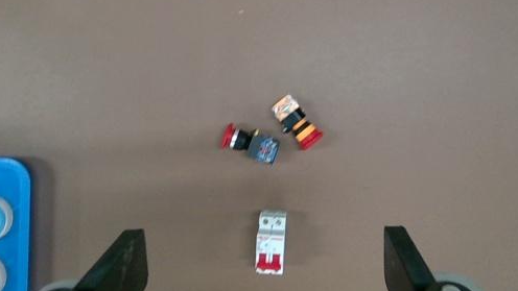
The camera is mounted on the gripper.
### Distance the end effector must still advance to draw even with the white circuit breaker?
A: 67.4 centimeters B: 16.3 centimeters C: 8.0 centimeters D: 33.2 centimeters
D

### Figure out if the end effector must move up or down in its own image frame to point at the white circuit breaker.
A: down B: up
A

